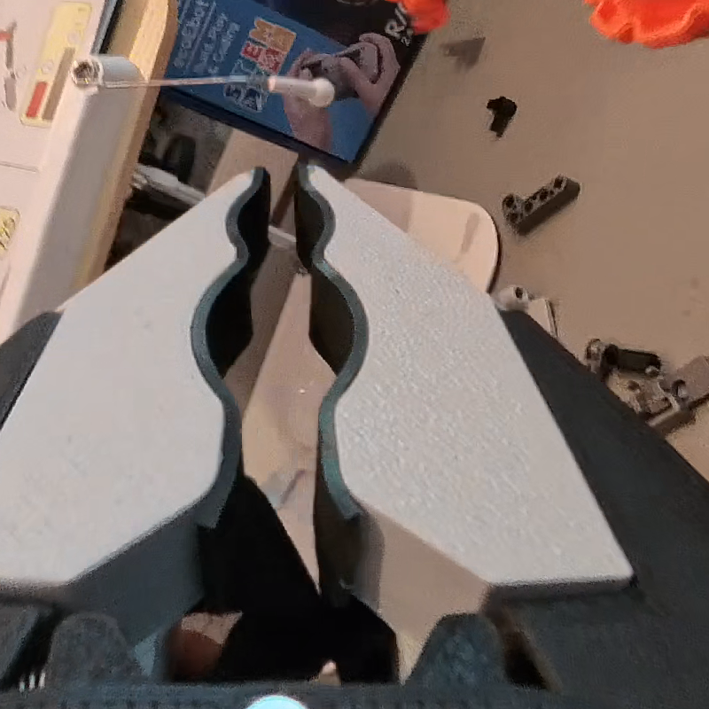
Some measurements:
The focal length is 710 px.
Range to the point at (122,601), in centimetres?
7 cm
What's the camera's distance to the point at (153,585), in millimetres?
71 mm
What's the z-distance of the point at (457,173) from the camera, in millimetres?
341 mm
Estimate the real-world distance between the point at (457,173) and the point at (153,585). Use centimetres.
30 cm
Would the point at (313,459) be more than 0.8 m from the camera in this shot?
No
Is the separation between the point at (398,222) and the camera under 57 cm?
Yes
